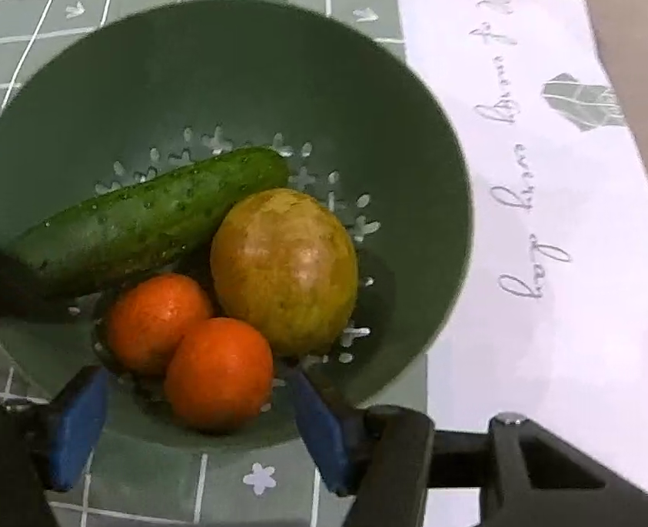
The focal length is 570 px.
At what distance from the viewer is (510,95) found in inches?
13.00

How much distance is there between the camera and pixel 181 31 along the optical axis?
243 mm

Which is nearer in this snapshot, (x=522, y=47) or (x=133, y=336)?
(x=133, y=336)

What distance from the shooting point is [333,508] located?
9.03 inches

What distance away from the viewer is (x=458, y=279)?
7.49 inches

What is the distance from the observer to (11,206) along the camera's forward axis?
212 mm

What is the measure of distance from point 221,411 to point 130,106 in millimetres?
154

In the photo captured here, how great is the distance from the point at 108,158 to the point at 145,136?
2.1 centimetres

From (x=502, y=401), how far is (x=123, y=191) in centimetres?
19.2

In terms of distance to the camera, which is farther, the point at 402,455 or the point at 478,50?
the point at 478,50

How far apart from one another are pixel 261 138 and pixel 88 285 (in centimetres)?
12.3

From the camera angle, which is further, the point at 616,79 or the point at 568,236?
the point at 616,79

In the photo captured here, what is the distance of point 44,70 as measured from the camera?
0.21 metres

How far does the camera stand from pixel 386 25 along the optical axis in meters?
0.35

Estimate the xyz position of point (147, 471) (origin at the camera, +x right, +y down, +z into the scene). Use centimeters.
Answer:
(-7.2, 9.0, 22.7)

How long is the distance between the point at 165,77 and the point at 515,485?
0.789 ft

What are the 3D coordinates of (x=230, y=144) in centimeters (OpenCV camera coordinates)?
(-4.7, -6.1, 28.7)

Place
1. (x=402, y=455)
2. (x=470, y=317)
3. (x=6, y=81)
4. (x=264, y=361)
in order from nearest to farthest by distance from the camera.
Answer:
(x=402, y=455), (x=264, y=361), (x=470, y=317), (x=6, y=81)

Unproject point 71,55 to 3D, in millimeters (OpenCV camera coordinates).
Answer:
(-107, -92, 222)

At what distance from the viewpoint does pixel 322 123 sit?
270 mm

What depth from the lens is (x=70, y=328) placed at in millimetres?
214

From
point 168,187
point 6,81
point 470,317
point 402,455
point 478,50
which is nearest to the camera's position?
point 402,455

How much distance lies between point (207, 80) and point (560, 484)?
0.24 metres
